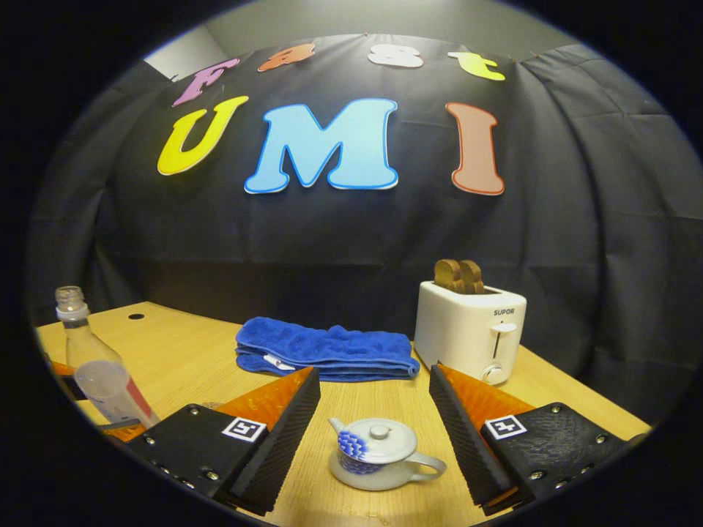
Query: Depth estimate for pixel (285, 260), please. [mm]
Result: 508 mm.
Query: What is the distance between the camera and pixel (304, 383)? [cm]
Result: 12.1 cm.
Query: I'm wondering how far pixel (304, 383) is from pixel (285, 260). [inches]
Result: 16.3 in.
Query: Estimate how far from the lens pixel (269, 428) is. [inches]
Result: 2.8 in.
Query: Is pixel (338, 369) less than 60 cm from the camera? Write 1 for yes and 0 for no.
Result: 1
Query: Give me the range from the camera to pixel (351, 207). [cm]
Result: 49.6 cm.
